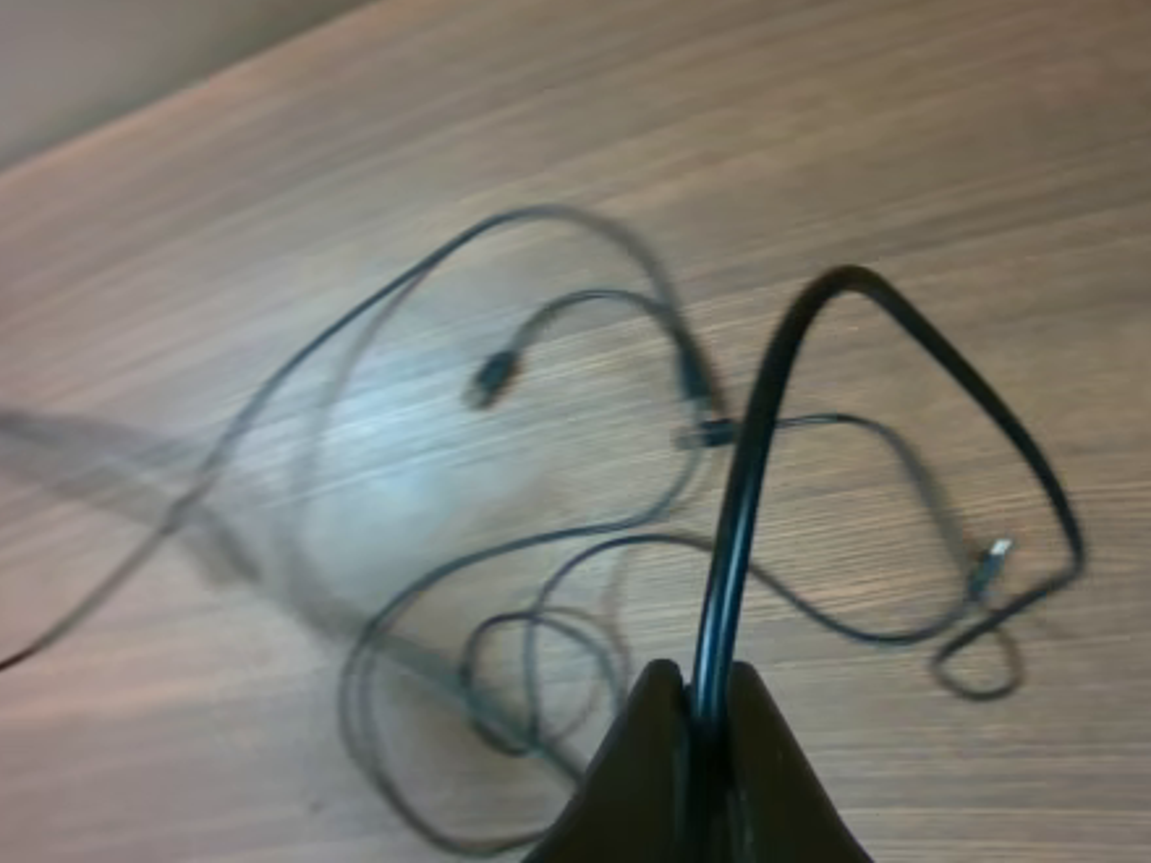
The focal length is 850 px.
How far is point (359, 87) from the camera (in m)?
0.494
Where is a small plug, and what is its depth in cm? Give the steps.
Position in the image: (493, 377)
Endpoints: (474, 406), (512, 350)
Span in pixels = sqrt((512 - 474)^2 + (406 - 350)^2) = 68 px
Actual span ≈ 3.6 cm
Depth = focal length * actual span / span in pixels = 850 * 3.6 / 68 = 45.0 cm
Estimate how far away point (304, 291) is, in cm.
49.1
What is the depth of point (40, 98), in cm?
54.2
